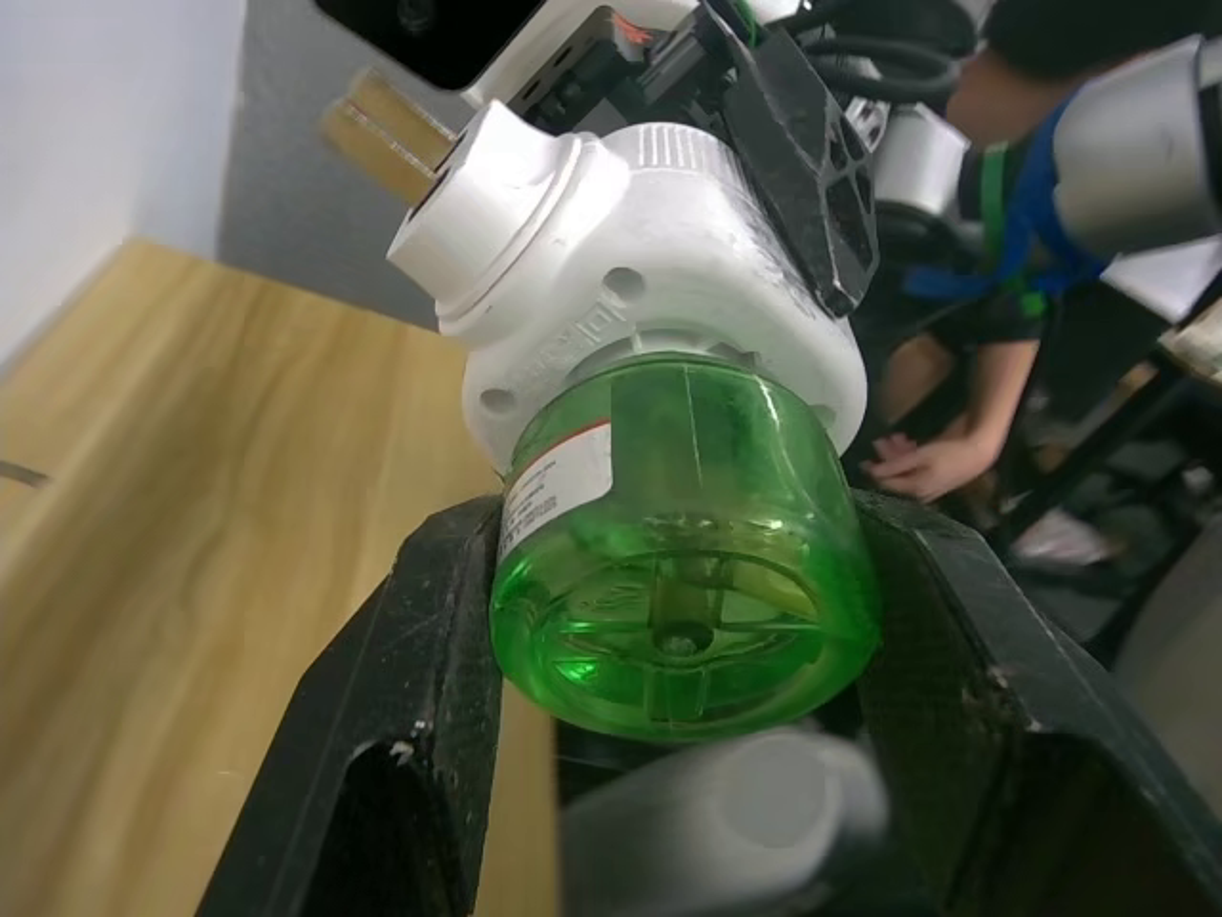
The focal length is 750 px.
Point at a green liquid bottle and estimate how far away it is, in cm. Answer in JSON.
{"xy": [684, 591], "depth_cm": 7.7}
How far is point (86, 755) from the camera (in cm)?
27.0
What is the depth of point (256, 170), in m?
0.630
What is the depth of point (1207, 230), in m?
0.251
